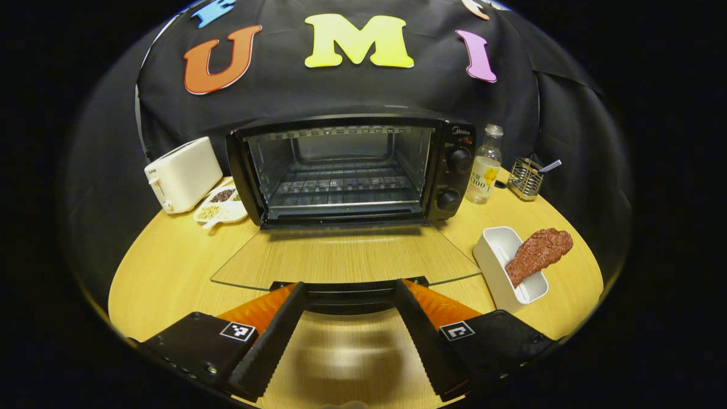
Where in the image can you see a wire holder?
(526,179)

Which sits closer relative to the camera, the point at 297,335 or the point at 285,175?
the point at 297,335

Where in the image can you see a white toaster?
(182, 172)

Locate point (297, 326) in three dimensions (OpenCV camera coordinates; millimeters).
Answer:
(-72, 157, 167)

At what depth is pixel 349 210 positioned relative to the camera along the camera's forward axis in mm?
296

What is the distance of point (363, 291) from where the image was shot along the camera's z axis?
143 mm

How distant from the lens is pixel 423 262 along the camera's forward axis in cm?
25.3

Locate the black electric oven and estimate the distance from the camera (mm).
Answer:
(452, 163), 230 mm

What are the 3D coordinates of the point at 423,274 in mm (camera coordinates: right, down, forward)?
(82, 106, 235)

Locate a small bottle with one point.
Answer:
(484,172)

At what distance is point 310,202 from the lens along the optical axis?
1.005ft

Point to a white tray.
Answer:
(500, 266)

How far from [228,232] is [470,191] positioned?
489mm

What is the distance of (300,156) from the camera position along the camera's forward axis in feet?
1.39

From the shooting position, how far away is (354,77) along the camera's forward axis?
446 millimetres

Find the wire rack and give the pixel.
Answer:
(343, 185)

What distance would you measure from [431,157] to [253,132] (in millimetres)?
228

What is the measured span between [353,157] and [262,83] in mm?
384

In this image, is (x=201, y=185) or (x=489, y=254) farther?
(x=201, y=185)

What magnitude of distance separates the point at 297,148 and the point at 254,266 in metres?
0.31

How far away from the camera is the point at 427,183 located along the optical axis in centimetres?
26.1

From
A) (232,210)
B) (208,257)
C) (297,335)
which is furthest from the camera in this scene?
(232,210)

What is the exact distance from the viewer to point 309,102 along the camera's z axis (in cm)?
46.8
